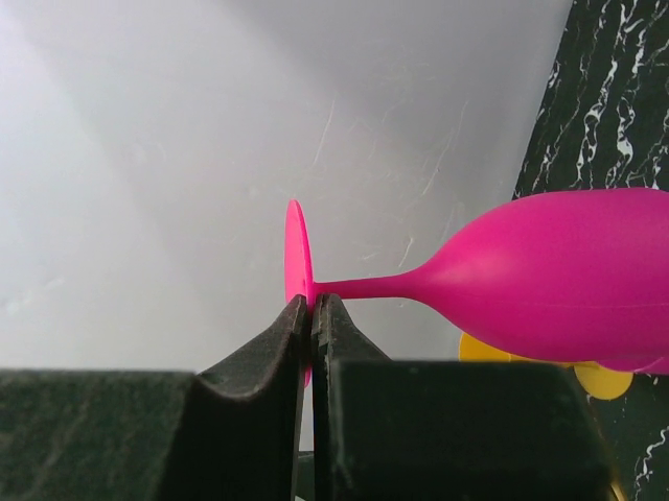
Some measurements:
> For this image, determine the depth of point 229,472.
4.7 cm.
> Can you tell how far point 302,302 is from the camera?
13.2 cm.
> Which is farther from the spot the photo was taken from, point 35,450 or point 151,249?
Point 151,249.
